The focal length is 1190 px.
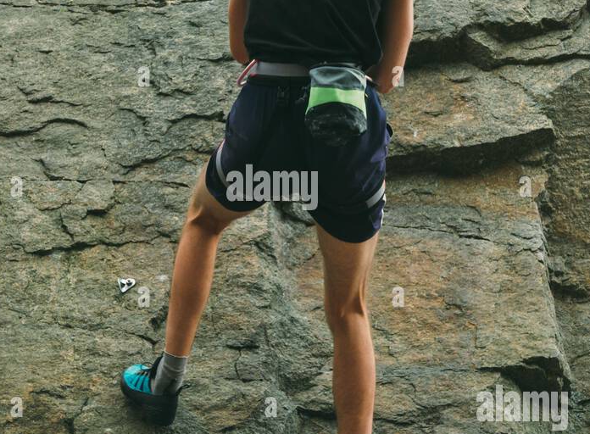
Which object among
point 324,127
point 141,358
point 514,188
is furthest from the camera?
point 514,188

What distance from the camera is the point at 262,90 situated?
4143 millimetres

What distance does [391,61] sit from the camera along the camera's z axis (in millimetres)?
4247

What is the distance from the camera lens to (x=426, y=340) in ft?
18.3

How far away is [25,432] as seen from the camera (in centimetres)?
488

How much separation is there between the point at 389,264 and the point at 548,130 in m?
1.15

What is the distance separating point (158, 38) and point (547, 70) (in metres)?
2.17

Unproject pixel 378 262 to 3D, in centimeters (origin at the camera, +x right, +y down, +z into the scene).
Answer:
(42, 23, 595)

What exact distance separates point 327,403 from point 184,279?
1120 millimetres

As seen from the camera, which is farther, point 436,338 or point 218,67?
point 218,67

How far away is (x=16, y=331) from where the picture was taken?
209 inches

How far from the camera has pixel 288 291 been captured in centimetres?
572

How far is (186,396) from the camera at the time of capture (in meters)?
5.06

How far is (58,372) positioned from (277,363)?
969 millimetres

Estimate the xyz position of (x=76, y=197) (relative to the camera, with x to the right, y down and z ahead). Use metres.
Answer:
(-1.09, -0.10, 5.92)

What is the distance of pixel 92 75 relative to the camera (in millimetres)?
6569

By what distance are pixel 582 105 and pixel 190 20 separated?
2.25 metres

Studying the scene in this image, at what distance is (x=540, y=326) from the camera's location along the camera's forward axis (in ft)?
18.2

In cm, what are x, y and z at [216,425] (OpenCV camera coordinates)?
(-33, 87, 494)

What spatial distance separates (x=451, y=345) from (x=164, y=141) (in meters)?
1.86

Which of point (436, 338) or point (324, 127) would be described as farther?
point (436, 338)

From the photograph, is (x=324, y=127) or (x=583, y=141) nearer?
(x=324, y=127)

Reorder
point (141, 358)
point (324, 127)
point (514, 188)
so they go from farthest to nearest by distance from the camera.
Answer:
1. point (514, 188)
2. point (141, 358)
3. point (324, 127)
